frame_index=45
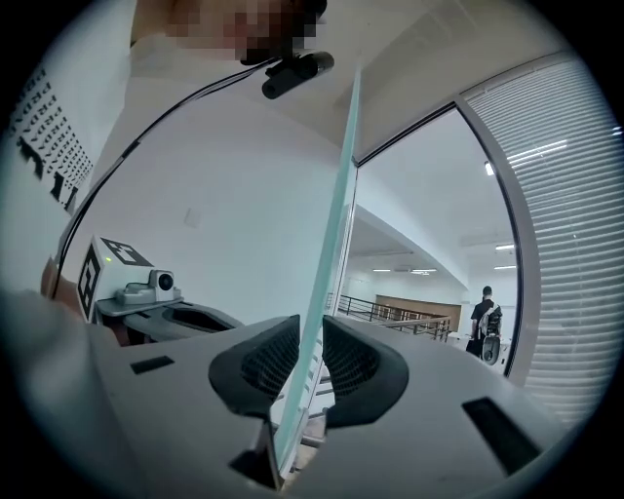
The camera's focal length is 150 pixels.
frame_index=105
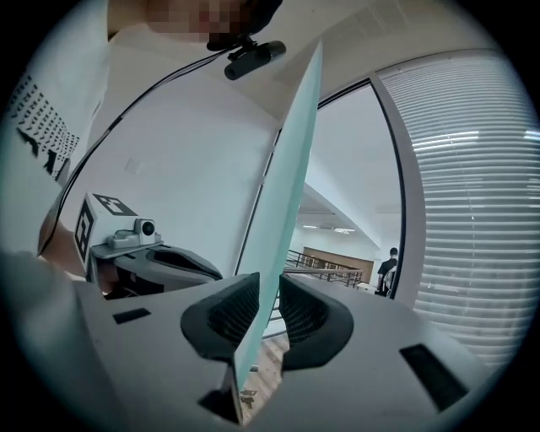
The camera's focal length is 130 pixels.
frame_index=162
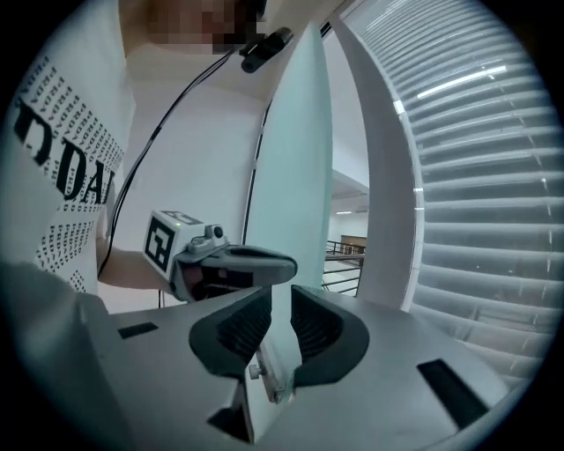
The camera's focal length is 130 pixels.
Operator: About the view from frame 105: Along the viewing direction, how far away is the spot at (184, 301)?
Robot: The range from the camera to the spot at (184, 301) is 5.7 cm.
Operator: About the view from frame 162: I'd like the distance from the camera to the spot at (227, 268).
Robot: The depth of the spot at (227, 268) is 13.8 cm.
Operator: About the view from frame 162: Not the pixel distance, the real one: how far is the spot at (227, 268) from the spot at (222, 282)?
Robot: A string stretched from the spot at (227, 268) to the spot at (222, 282) would measure 2.1 cm.
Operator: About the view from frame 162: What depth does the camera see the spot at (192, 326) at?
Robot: The spot at (192, 326) lies at roughly 4.5 cm from the camera.
